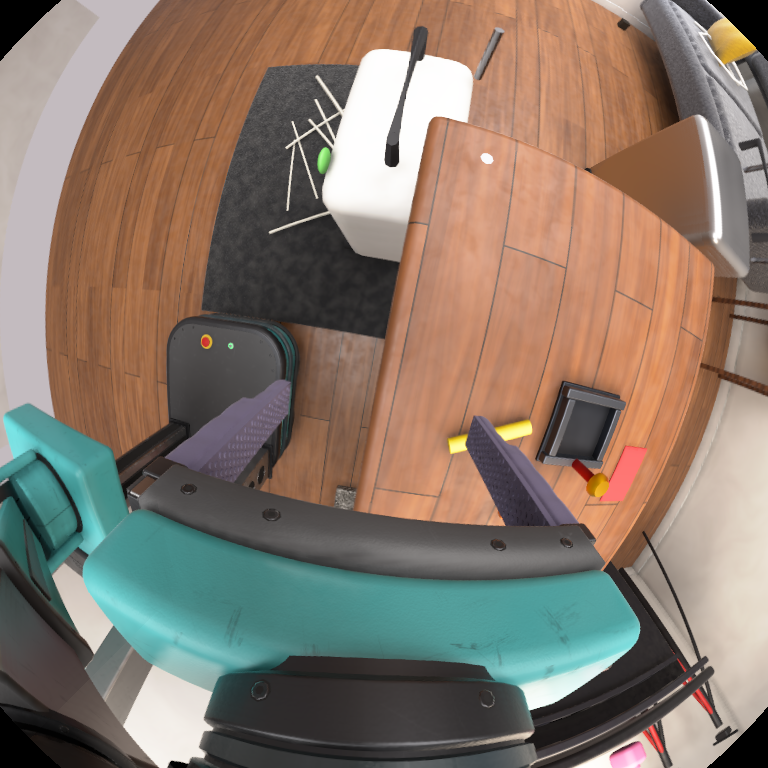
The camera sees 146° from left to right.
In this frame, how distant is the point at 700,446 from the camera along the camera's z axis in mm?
1299

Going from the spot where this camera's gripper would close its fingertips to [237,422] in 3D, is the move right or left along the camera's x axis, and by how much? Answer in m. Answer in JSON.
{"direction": "left", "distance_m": 0.065}

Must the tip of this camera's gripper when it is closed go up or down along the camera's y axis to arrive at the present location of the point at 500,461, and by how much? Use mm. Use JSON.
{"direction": "down", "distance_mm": 20}

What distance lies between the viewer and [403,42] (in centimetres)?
75.7

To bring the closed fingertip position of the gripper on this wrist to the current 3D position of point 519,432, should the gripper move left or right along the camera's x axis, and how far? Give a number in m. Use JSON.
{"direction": "right", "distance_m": 0.189}

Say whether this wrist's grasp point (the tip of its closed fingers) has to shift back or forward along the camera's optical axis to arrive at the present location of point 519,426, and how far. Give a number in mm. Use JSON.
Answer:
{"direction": "forward", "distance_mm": 178}

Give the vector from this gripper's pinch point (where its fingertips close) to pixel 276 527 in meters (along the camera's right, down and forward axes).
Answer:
(-0.023, 0.012, -0.145)

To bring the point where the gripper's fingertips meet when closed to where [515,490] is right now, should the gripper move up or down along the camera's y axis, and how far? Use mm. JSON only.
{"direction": "down", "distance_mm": 29}

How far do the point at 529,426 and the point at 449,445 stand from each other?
0.117 meters

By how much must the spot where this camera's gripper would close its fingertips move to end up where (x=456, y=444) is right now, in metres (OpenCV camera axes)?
(0.099, 0.059, 0.182)

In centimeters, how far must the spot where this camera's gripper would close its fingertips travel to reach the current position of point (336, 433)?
108.3

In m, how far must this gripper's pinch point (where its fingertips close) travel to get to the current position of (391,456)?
0.225

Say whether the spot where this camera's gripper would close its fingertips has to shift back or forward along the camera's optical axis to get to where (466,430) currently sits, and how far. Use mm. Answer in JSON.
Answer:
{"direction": "forward", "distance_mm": 199}

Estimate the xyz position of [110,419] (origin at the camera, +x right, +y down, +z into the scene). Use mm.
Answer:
(-1618, 210, 1262)

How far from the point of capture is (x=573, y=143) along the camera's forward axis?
0.888 metres

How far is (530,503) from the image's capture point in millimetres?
112

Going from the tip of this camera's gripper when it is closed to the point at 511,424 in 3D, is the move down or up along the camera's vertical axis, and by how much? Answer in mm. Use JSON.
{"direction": "down", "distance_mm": 35}

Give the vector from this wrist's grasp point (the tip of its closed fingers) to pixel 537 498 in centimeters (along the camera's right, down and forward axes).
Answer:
(6.8, 2.8, -9.5)
